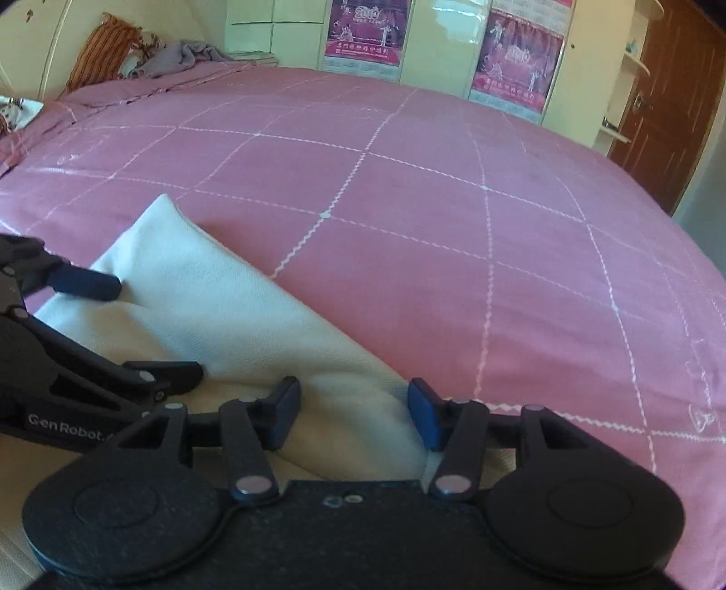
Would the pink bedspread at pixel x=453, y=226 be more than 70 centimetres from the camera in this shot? No
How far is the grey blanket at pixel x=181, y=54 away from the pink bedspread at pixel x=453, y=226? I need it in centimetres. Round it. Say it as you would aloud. One hundred twenty centimetres
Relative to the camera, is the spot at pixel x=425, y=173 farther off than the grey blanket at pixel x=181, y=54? No
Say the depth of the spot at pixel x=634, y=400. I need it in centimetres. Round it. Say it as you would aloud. Twenty centimetres
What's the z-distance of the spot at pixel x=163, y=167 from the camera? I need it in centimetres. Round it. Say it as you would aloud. Thirty-four centimetres
